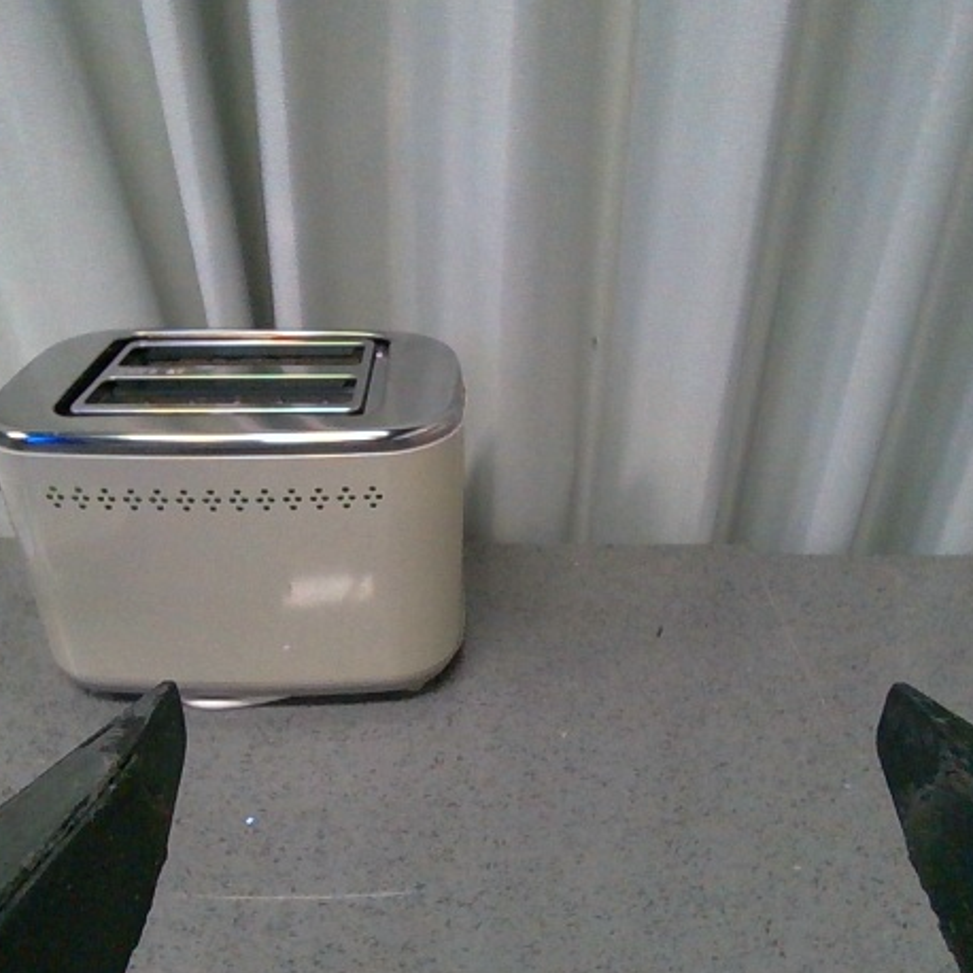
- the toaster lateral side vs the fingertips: Left
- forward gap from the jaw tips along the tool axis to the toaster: 29.1 cm
